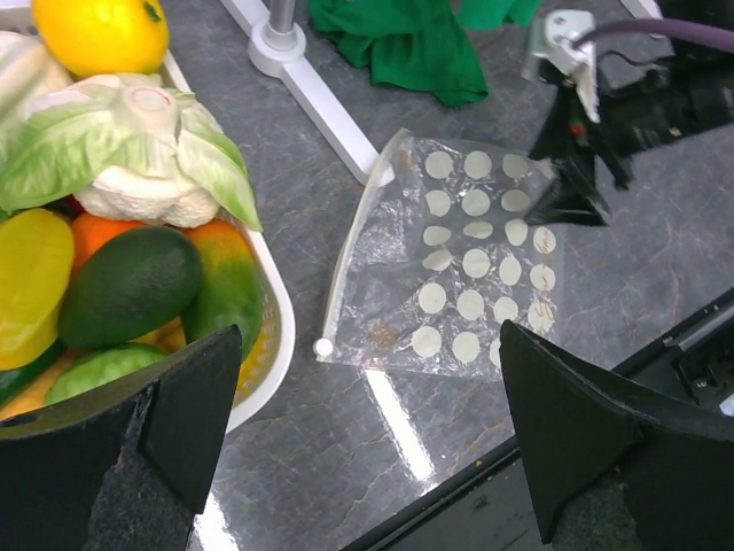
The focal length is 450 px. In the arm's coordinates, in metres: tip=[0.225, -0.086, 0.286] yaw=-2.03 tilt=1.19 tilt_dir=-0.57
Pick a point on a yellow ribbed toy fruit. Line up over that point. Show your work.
Yellow ribbed toy fruit: pixel (95, 37)
Spot straight below the gripper: (291, 383)
Offset right in the picture ≈ -0.151 m
Offset up in the picture ≈ 0.208 m
Picture right, in the arm's axes = (cos(yaw), sin(yaw)) = (cos(-2.03), sin(-2.03)) = (-0.443, -0.896)
Picture up, in the arm's axes = (-sin(yaw), cos(yaw)) = (0.896, -0.443)
Move = offset right · picture right + offset up · picture up = -0.151 · (-0.443, -0.896) + 0.208 · (0.896, -0.443) = (0.253, 0.043) m
Target = tip + move = (0.225, -0.086) + (0.253, 0.043) = (0.478, -0.043) m
Length of the move = √(0.253² + 0.043²) = 0.257 m
Already lined up (within 0.02 m)? 0.257 ≥ 0.02, so no
